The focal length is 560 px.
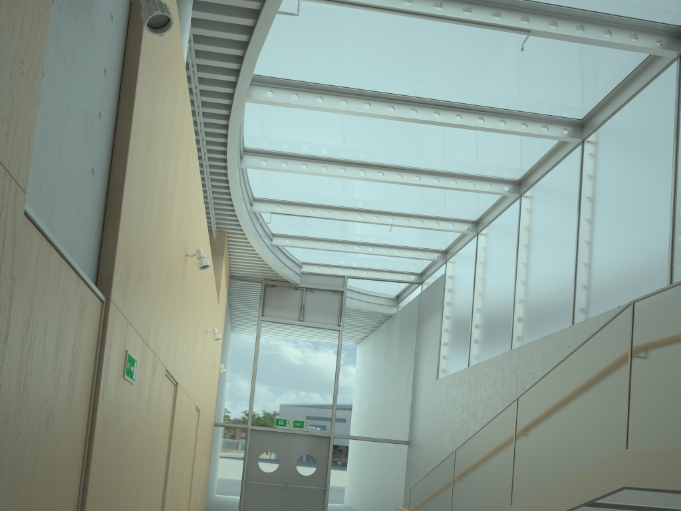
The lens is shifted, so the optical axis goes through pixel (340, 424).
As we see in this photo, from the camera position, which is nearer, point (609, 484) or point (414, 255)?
point (609, 484)

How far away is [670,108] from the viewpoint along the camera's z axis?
5935mm

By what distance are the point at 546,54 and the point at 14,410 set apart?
6.86 meters

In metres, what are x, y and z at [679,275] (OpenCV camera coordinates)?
(3.34, -1.47, 5.57)

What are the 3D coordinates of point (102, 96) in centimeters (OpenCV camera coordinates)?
(-102, -141, 242)

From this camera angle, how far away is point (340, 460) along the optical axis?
1362cm

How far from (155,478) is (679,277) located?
533 cm

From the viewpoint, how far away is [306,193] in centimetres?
985

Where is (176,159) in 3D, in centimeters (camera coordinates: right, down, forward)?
(-117, -190, 405)

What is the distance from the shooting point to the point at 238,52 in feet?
18.3

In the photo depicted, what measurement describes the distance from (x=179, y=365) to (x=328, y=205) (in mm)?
6104

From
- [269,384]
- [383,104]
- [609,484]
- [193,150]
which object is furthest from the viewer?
[269,384]

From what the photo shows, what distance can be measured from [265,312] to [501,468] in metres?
9.29

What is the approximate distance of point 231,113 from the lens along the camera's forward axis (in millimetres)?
6546

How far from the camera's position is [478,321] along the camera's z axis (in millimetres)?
10440

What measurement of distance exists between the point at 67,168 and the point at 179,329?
3089 millimetres

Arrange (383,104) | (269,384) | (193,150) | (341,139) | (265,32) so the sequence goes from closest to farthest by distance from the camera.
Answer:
(193,150), (265,32), (383,104), (341,139), (269,384)

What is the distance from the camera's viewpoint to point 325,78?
22.1 ft

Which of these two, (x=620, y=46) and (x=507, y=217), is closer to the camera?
(x=620, y=46)

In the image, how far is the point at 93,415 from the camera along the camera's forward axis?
2568 mm

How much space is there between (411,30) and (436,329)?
284 inches

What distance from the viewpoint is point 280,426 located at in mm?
13362

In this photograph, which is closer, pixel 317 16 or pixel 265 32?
pixel 265 32
